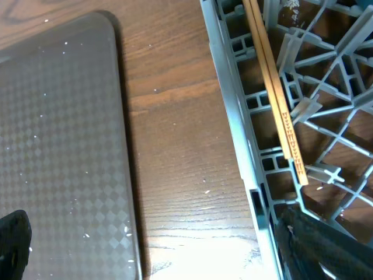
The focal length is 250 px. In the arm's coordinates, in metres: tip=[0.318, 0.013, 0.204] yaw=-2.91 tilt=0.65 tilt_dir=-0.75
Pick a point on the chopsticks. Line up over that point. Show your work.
Chopsticks: pixel (275, 101)
Where the gripper would land: (223, 185)
Error right in the picture ~ 0.056 m
Error up in the picture ~ 0.089 m
Picture right, in the arm's axes = (cos(yaw), sin(yaw)) = (cos(-2.91), sin(-2.91)) = (-0.973, -0.230)
Picture up, in the arm's axes = (-sin(yaw), cos(yaw)) = (0.230, -0.973)
Move = error right * picture right + error up * picture up = 0.056 * (-0.973, -0.230) + 0.089 * (0.230, -0.973) = (-0.034, -0.099) m
Goal = tip + move = (0.318, 0.013) + (-0.034, -0.099) = (0.284, -0.086) m
Distance to move = sqrt((-0.034)**2 + (-0.099)**2) = 0.105 m
Lined up before the move (within 0.02 m)? 0.105 >= 0.02, so no
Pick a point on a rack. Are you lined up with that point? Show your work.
Rack: pixel (245, 155)
Where the gripper would land: (223, 185)
Error right in the picture ~ 0.029 m
Error up in the picture ~ 0.031 m
Picture right, in the arm's axes = (cos(yaw), sin(yaw)) = (cos(-2.91), sin(-2.91)) = (-0.973, -0.230)
Picture up, in the arm's axes = (-sin(yaw), cos(yaw)) = (0.230, -0.973)
Move = error right * picture right + error up * picture up = 0.029 * (-0.973, -0.230) + 0.031 * (0.230, -0.973) = (-0.021, -0.037) m
Goal = tip + move = (0.318, 0.013) + (-0.021, -0.037) = (0.297, -0.024) m
Distance to move = sqrt((-0.021)**2 + (-0.037)**2) = 0.043 m
Lined up (within 0.02 m)? 0.043 >= 0.02, so no
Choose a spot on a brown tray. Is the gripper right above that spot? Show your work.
Brown tray: pixel (51, 140)
Where the gripper would land: (223, 185)
Error right in the picture ~ -0.259 m
Error up in the picture ~ 0.061 m
Picture right, in the arm's axes = (cos(yaw), sin(yaw)) = (cos(-2.91), sin(-2.91)) = (-0.973, -0.230)
Picture up, in the arm's axes = (-sin(yaw), cos(yaw)) = (0.230, -0.973)
Move = error right * picture right + error up * picture up = -0.259 * (-0.973, -0.230) + 0.061 * (0.230, -0.973) = (0.266, 0.000) m
Goal = tip + move = (0.318, 0.013) + (0.266, 0.000) = (0.584, 0.013) m
Distance to move = sqrt(0.266**2 + 0.000**2) = 0.266 m
Lined up (within 0.02 m)? 0.266 >= 0.02, so no
